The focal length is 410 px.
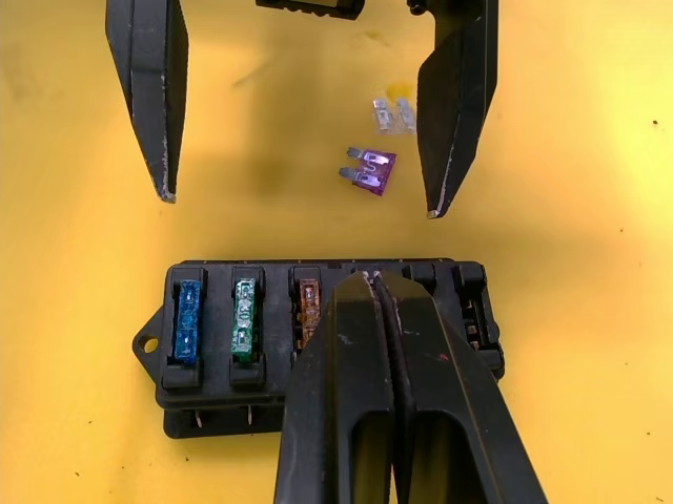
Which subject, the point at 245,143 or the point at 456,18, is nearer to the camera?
the point at 456,18

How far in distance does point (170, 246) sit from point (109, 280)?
0.072ft

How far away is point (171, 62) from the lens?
0.10 meters

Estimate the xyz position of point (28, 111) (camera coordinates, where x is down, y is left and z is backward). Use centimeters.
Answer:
(-5.4, 11.7, -15.6)

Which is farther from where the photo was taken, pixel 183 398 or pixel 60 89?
pixel 60 89

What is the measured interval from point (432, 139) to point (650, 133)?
126mm

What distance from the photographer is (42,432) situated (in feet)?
0.38

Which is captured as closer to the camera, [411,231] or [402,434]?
[402,434]

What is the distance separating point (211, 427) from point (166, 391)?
0.02 meters

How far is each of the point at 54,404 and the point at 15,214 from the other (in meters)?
0.07

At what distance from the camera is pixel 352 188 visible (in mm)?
158

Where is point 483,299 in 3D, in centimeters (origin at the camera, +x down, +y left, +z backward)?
(1.4, -4.3, -11.8)

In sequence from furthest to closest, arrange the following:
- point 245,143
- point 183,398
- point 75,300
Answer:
1. point 245,143
2. point 75,300
3. point 183,398

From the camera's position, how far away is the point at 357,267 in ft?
0.39

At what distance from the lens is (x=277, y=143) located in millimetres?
162

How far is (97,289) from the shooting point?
0.433ft

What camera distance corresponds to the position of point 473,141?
0.11 m

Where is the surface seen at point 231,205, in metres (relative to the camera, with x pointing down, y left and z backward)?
(-0.017, 0.037, -0.150)

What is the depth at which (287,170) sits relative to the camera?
0.16m

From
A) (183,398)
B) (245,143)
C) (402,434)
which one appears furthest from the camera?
(245,143)

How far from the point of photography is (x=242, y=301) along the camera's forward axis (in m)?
0.10

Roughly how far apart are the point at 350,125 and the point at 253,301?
9.4 cm

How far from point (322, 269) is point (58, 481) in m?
0.09
